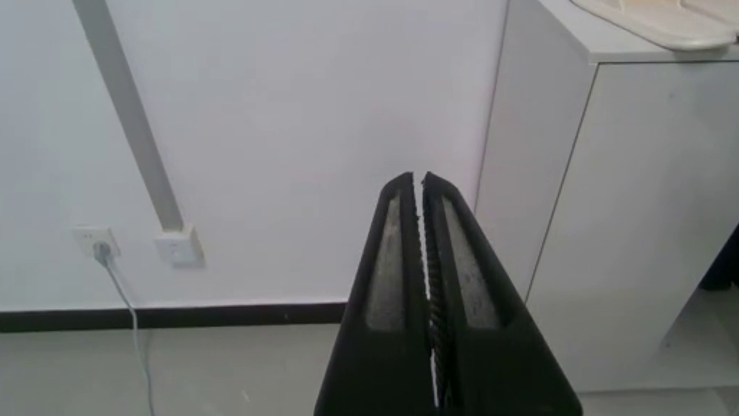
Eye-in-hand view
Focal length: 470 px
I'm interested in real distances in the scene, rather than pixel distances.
- the spot at 390,30 / the spot at 419,136 distance: 6.0 inches
- the spot at 253,6–the spot at 105,383 distance: 26.9 inches
- the spot at 105,383 depth from viewpoint: 32.3 inches
- the spot at 419,136 range from camera: 26.2 inches
- viewer distance to the spot at 685,390: 33.3 inches
- point-to-point distance the spot at 660,169–the spot at 685,390: 24.9 inches
